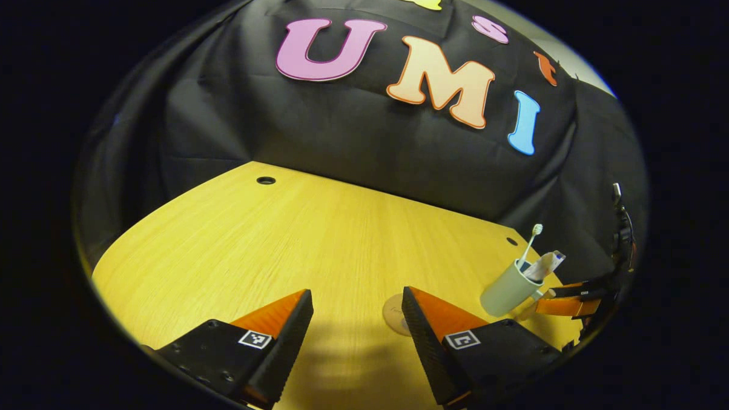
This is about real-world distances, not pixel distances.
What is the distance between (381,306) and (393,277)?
0.221ft

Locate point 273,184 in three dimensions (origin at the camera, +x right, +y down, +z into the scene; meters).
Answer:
(-0.234, -0.062, 0.461)

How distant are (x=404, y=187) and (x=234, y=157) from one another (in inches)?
22.03

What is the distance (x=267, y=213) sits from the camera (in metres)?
0.343

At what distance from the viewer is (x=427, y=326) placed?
86mm

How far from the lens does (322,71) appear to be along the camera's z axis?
16.02 inches

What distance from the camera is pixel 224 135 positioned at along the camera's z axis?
44.6 centimetres

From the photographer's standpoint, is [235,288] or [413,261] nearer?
[235,288]

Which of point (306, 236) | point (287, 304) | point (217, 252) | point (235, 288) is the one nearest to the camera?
point (287, 304)

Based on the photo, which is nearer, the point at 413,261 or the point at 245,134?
the point at 413,261

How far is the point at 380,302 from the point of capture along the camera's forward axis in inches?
9.07

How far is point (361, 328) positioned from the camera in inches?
7.28

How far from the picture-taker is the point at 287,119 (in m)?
0.481

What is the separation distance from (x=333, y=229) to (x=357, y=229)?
5.1 cm

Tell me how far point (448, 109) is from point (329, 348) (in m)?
0.669

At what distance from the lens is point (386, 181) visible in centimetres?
59.9

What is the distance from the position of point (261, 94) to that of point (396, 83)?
15.47 inches

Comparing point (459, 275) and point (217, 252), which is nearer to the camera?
point (217, 252)

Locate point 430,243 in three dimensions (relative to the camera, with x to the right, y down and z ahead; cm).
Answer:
(14.7, 9.6, 40.7)

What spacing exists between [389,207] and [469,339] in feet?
1.535

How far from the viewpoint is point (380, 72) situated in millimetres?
425

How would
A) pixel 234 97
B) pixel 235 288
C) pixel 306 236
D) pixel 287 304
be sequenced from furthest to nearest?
pixel 234 97, pixel 306 236, pixel 235 288, pixel 287 304

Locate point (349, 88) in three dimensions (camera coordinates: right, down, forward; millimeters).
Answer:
(-41, -368, 446)
